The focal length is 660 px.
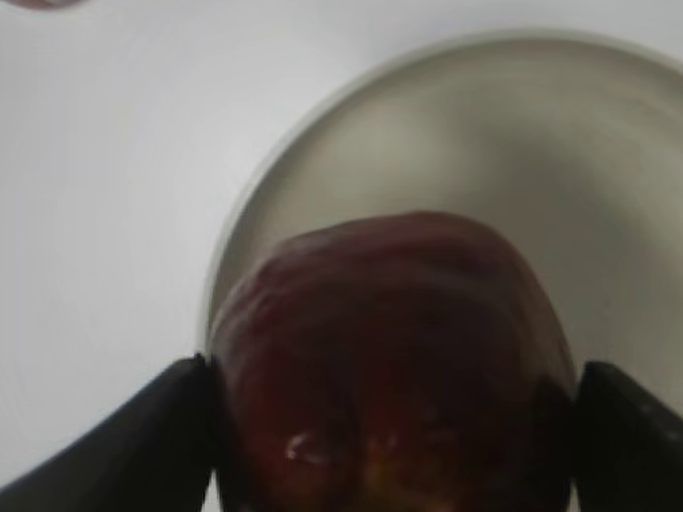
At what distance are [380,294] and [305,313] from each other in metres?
0.01

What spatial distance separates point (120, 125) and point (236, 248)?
52 mm

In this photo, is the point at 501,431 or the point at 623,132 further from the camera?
the point at 623,132

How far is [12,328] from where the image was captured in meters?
0.22

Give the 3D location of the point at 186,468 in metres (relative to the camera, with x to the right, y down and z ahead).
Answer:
(-0.024, 0.033, 0.108)

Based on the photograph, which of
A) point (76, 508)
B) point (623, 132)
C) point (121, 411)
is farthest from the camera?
point (623, 132)

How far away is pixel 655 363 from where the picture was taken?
0.649ft

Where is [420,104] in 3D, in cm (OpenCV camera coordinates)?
(2.3, -4.5, 19.2)

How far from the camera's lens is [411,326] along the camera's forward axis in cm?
9.6

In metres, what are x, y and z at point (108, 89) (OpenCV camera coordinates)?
(-0.071, -0.051, 0.207)

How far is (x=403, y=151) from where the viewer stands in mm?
195

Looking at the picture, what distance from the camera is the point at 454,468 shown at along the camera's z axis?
0.09m

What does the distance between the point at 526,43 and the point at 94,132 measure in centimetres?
13.2

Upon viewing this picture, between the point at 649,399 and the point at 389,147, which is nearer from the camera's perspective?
the point at 649,399

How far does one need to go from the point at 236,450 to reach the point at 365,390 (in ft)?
0.07

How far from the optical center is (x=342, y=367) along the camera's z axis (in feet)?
0.31

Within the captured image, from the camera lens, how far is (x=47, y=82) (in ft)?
0.69

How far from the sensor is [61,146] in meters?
0.21

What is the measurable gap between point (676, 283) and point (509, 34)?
0.09m

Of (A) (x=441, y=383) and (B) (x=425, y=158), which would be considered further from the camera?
(B) (x=425, y=158)

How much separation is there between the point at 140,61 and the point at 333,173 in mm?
69

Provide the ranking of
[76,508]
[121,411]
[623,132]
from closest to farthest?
1. [76,508]
2. [121,411]
3. [623,132]

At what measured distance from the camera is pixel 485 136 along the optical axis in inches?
7.54
